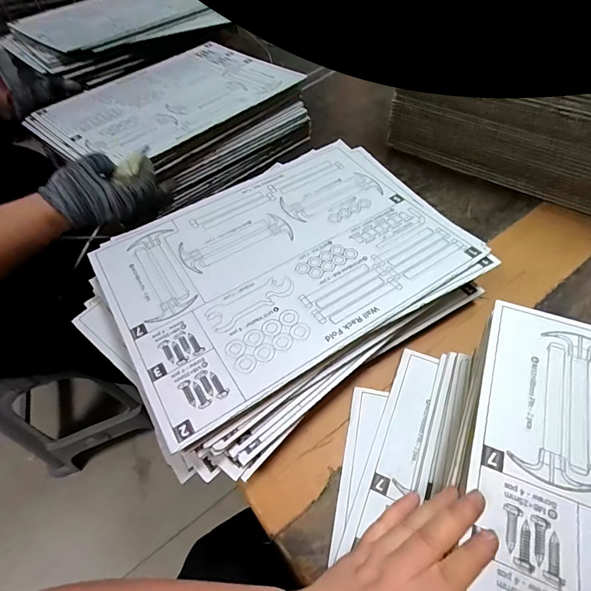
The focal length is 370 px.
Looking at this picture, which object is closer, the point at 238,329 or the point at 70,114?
the point at 238,329

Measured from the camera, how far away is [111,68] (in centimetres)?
76.7

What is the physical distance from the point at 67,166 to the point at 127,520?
3.393 feet

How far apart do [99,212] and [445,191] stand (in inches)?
20.04

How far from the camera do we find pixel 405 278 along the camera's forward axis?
1.294 feet

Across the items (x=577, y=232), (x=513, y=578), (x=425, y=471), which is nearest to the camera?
(x=513, y=578)

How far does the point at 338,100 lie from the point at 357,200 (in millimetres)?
473

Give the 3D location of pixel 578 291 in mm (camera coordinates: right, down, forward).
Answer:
(354, -5, 460)

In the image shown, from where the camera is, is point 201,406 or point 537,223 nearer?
point 201,406

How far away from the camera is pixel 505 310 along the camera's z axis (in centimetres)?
33.5

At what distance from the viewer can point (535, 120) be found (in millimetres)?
495

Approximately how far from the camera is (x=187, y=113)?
600mm

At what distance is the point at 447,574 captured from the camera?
0.721 feet

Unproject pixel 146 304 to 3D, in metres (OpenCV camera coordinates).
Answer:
(-0.160, 0.009, 0.394)

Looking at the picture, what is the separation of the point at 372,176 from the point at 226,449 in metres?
0.389

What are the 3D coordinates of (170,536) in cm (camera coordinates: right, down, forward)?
(-34.3, 66.1, 100.9)

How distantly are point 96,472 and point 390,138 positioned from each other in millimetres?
1165

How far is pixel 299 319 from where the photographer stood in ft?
1.219

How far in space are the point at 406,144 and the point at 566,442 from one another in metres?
0.525

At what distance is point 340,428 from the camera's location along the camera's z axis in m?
0.372

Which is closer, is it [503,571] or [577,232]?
[503,571]

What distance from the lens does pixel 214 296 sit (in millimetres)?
397

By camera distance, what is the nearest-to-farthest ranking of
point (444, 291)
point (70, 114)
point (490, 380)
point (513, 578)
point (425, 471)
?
point (513, 578), point (490, 380), point (425, 471), point (444, 291), point (70, 114)
